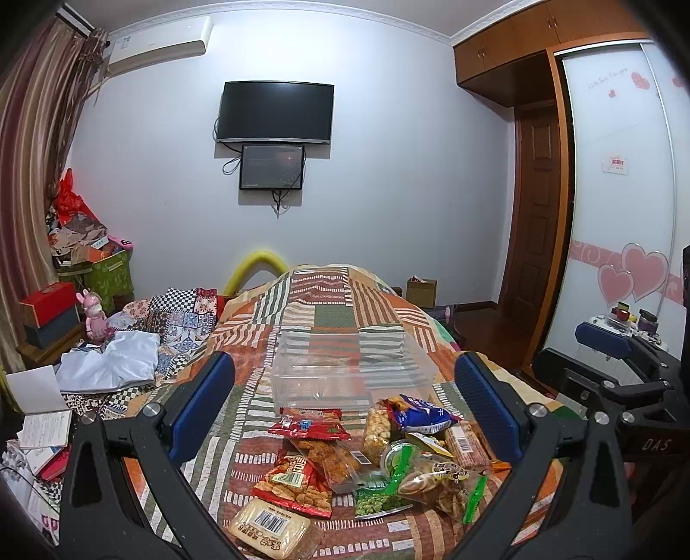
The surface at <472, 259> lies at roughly 214 cm from the camera.
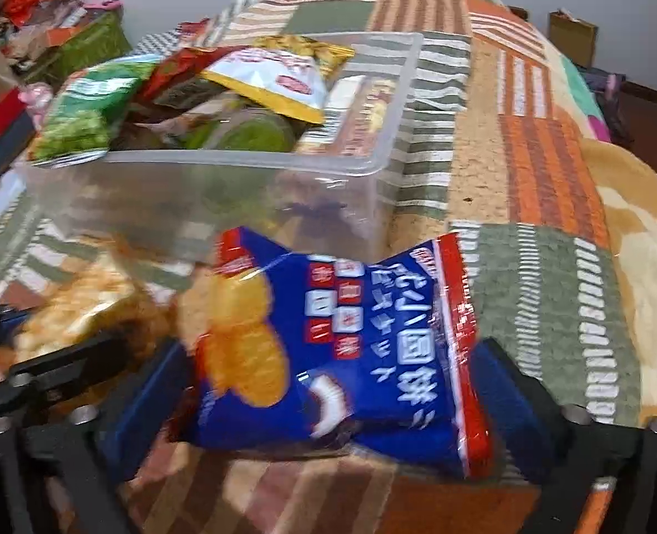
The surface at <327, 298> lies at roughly 11 cm from the camera.
